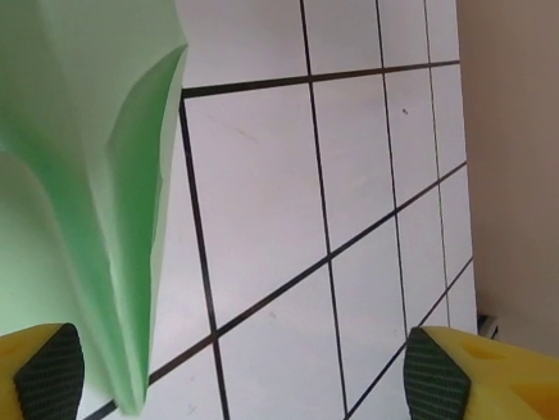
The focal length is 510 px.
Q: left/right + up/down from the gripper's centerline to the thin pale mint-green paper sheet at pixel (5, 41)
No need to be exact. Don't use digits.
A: Three inches left, two inches up.
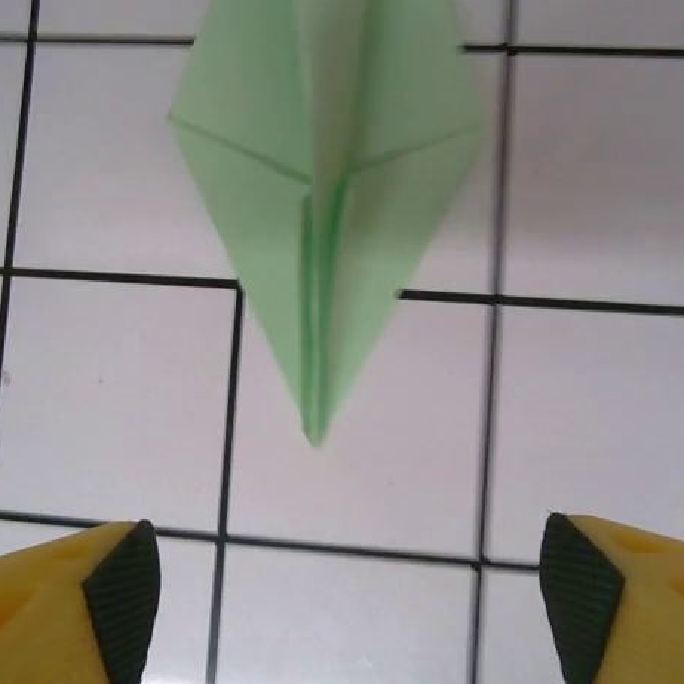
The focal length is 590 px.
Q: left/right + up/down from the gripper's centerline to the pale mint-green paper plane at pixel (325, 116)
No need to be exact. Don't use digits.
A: Zero inches left, two inches up.
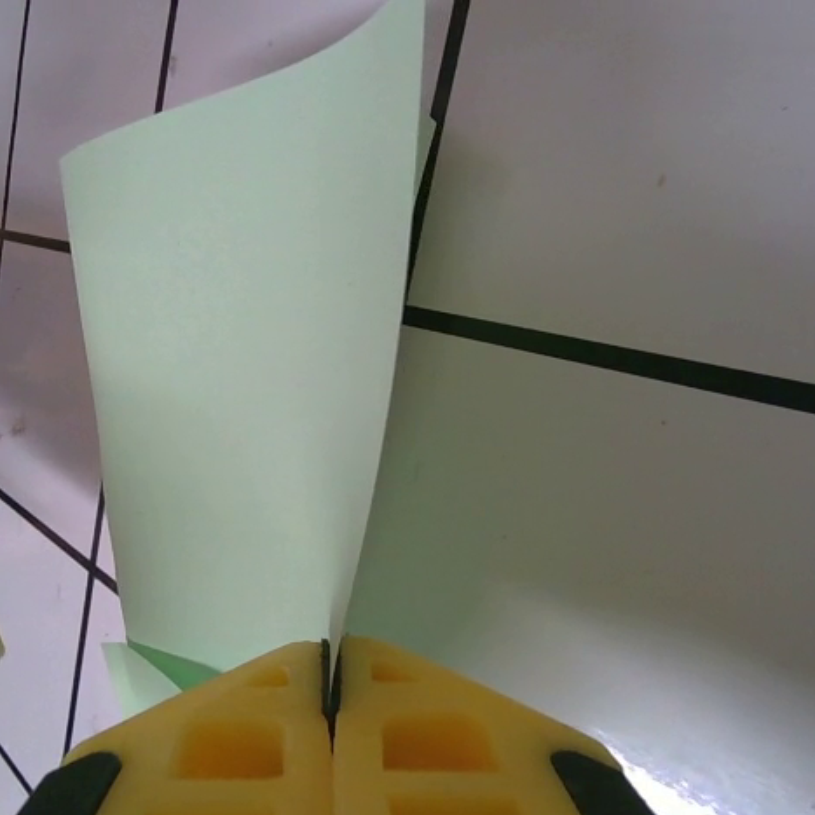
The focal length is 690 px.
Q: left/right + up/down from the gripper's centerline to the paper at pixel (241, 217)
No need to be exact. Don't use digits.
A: One inch left, two inches up.
